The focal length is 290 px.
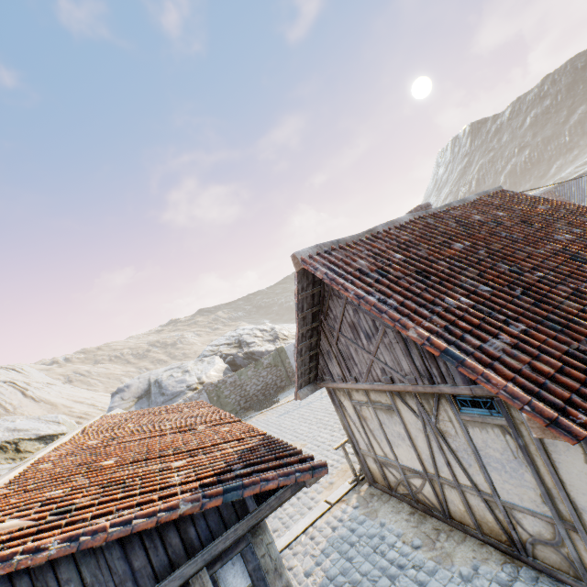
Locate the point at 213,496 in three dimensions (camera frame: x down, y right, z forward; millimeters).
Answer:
(2254, -890, 3256)

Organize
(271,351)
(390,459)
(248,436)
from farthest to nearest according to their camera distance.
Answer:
(271,351), (390,459), (248,436)

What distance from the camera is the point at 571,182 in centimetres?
2588

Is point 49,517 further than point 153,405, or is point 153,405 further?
point 153,405

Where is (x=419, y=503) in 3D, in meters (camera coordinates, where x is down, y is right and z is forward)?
(4.58, 2.76, 6.42)

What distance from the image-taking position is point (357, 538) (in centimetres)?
645

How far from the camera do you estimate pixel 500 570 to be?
466 cm

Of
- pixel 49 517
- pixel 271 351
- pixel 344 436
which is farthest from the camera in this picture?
pixel 271 351

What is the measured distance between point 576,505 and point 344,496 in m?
5.58

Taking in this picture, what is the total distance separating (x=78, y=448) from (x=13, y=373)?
265 feet

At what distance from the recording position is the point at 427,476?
583 centimetres

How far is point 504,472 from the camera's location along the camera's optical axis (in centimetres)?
439

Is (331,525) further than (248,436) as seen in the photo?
Yes

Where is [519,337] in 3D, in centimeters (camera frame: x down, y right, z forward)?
(55, 279, 362)

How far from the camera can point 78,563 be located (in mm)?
2740

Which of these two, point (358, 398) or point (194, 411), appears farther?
point (194, 411)

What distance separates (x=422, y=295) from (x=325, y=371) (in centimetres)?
378

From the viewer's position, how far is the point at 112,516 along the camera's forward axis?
9.84 feet

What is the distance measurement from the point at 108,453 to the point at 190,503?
3.68 m

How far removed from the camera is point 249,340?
105 feet

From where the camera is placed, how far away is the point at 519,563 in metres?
4.63

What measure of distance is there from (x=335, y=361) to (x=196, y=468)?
11.9 feet

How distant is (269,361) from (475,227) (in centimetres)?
1972
